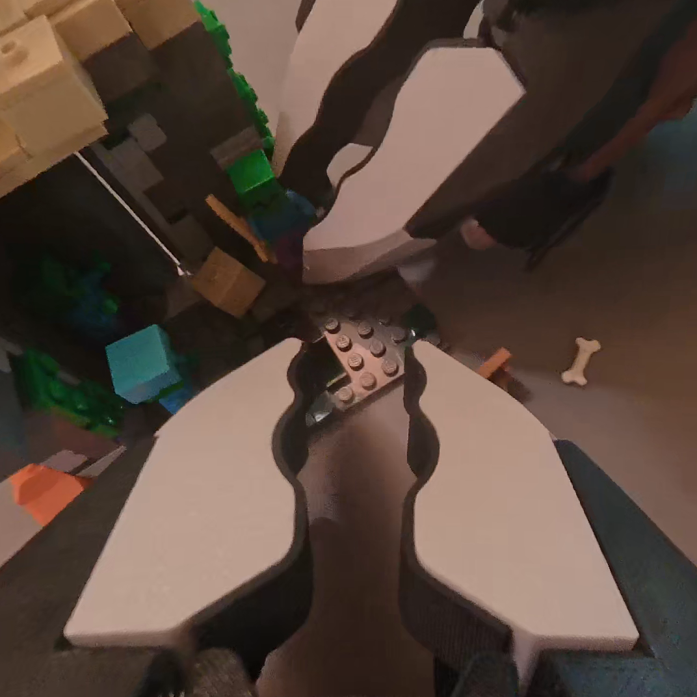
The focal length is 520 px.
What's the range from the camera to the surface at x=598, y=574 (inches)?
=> Looking through the camera, the surface at x=598, y=574 is about 2.6 in away.
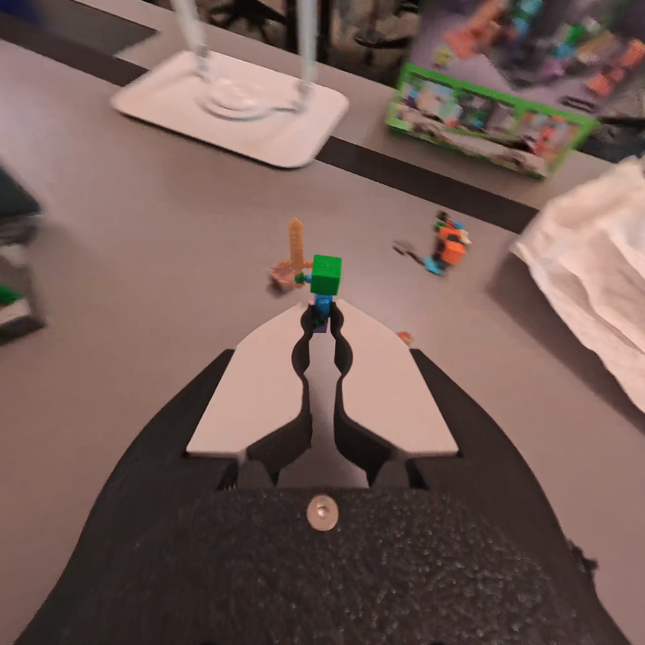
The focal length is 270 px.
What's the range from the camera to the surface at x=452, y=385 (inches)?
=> Looking through the camera, the surface at x=452, y=385 is about 3.2 in away.
